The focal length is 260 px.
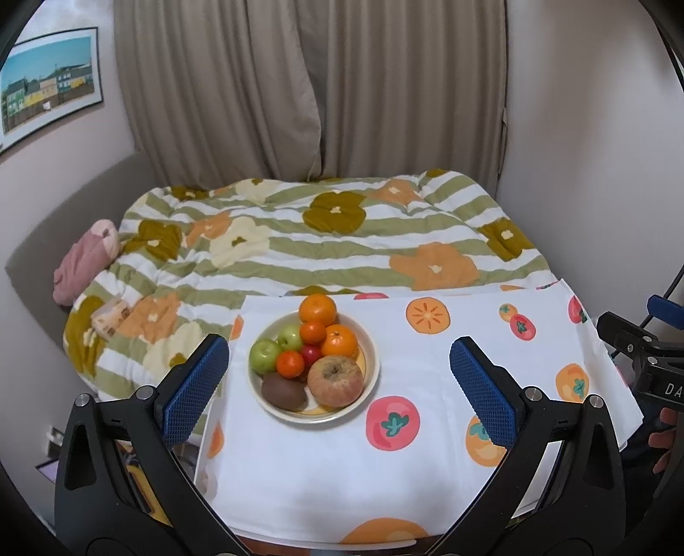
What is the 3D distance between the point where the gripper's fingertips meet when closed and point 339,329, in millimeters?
252

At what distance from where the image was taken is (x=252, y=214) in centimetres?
106.8

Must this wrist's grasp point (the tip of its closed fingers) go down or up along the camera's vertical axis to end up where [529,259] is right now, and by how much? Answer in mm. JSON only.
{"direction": "up", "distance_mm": 41}

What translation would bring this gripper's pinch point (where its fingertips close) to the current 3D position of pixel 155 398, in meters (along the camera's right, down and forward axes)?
(-0.061, 0.010, -0.068)

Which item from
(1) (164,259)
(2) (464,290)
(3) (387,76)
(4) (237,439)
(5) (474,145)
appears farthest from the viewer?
(5) (474,145)

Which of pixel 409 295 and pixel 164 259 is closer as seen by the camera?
pixel 409 295

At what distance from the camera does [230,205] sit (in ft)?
4.00

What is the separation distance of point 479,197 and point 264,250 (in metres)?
0.92

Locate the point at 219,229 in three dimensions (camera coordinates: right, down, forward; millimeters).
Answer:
(-497, -131, 1001)

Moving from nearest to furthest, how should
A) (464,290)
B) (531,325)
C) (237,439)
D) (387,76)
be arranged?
(237,439), (531,325), (464,290), (387,76)

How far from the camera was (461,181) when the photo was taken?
1.07 metres

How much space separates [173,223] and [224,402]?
977 mm

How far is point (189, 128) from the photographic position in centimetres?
115.5

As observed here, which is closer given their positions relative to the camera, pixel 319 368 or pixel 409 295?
pixel 319 368

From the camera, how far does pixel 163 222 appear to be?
1001 mm

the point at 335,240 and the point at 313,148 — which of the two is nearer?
the point at 335,240

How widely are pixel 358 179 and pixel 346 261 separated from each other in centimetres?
65.1

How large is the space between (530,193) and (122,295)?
5.919ft

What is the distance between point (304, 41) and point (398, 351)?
1.34 m

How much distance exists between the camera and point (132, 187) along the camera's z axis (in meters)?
1.06

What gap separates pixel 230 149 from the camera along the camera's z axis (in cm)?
122.9

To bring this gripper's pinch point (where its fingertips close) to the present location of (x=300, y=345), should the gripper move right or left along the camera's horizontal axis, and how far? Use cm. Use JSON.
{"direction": "left", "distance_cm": 5.8}

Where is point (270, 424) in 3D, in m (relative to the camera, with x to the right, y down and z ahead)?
(-0.098, 0.228, 0.310)

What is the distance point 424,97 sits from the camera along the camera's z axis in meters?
1.10

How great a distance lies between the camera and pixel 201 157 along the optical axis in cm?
129.8

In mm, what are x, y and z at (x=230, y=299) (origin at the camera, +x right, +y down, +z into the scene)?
(-338, 117, 762)

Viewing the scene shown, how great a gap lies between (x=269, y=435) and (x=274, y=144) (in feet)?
4.09
